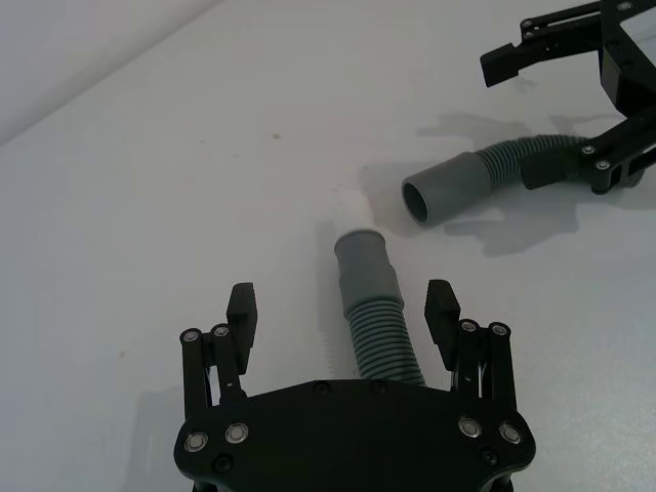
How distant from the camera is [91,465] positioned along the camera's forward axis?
0.404 ft

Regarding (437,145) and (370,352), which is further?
(437,145)

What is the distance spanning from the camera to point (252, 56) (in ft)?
0.935

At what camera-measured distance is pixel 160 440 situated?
130 mm

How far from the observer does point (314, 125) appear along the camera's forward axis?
24.4 cm

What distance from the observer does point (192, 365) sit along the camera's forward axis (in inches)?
4.60

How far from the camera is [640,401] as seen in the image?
158 millimetres

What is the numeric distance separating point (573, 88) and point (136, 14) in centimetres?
32.1

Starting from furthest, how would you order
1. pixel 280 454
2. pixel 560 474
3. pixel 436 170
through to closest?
pixel 436 170, pixel 560 474, pixel 280 454

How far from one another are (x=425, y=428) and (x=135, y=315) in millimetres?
116

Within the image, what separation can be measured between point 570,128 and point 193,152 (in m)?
0.243

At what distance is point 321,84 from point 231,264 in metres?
0.159

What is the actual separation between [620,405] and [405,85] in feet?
0.747

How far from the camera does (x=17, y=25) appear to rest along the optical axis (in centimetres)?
24.1

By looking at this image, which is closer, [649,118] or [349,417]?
[349,417]

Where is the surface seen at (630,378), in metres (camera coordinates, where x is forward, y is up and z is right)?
(0.164, -0.054, 0.125)

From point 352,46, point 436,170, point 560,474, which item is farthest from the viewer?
point 352,46

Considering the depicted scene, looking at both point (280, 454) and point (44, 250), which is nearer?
point (280, 454)

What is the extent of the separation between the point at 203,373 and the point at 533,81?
1.020 feet

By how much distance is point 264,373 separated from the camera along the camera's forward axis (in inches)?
5.79

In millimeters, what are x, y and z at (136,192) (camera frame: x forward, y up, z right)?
(194, 27, -92)

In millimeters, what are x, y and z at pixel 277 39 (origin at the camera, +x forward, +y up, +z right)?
(306, 159, -38)

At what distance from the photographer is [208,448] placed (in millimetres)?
88
